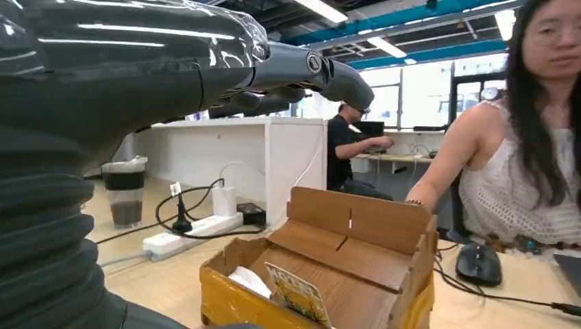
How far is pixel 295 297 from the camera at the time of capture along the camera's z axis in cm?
23.1

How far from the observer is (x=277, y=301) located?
261mm

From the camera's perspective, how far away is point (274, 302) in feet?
0.85

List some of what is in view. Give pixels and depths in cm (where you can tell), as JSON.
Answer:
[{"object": "card", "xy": [296, 297], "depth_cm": 23.1}, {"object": "white packet", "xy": [249, 279]}]

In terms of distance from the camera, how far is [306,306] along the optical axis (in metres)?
0.23

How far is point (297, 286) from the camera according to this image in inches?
8.44

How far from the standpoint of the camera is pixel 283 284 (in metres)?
0.23
